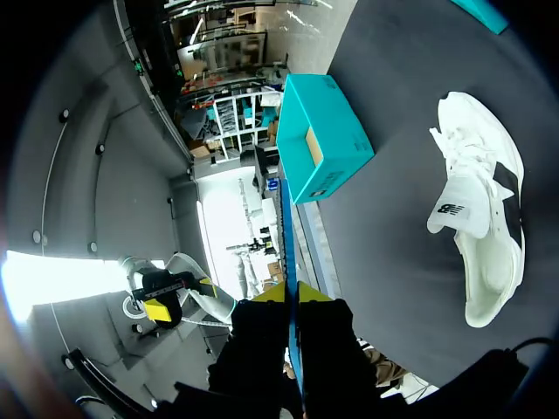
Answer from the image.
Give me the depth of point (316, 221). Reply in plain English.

Point (316, 221) appears at a camera distance of 93.0 cm.

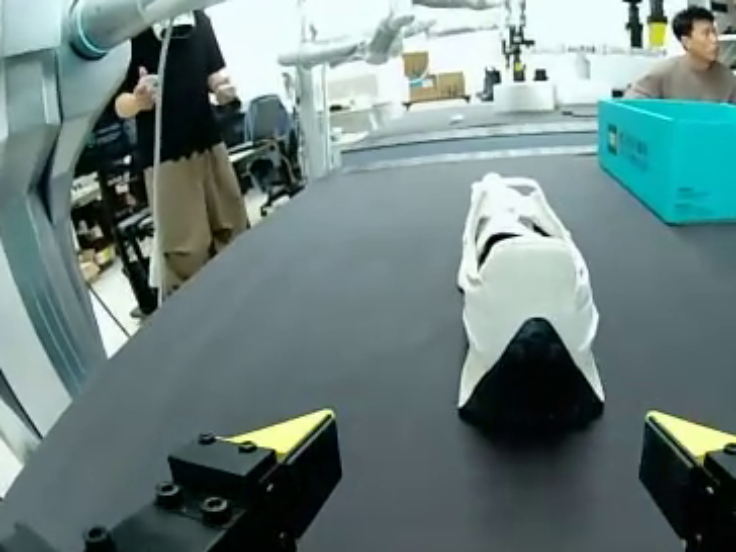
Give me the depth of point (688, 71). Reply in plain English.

Point (688, 71) appears at a camera distance of 139.8 cm.

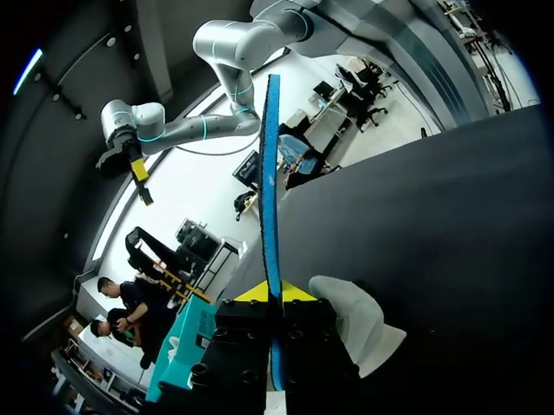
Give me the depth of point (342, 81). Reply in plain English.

Point (342, 81) appears at a camera distance of 251.8 cm.

